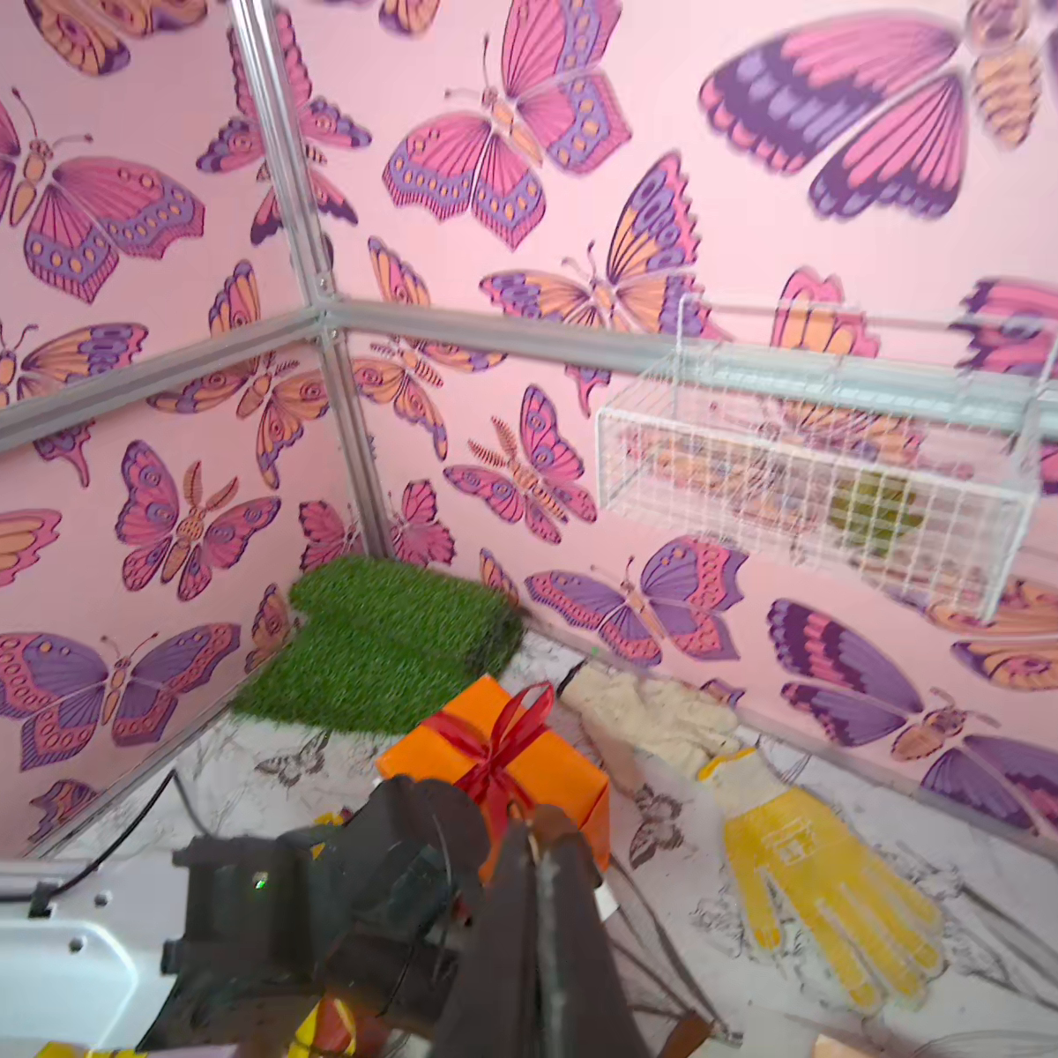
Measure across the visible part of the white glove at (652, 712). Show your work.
True span ~ 13.6 cm
Edge pixels: (598, 747), (691, 688)
Span in pixels = sqrt((691 - 598)**2 + (747 - 688)**2) = 110 px
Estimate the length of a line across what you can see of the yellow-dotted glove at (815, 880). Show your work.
True span ~ 14.1 cm
Edge pixels: (757, 944), (856, 836)
Span in pixels = sqrt((856 - 757)**2 + (944 - 836)**2) = 147 px
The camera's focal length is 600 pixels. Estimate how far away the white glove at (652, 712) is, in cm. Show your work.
Depth = focal length * true span / span in pixels = 600 * 13.6 / 110 = 74.2 cm
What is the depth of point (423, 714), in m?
0.722
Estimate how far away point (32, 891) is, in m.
0.258
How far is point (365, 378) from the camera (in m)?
0.856
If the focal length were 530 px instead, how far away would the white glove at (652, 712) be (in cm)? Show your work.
Depth = focal length * true span / span in pixels = 530 * 13.6 / 110 = 65.5 cm
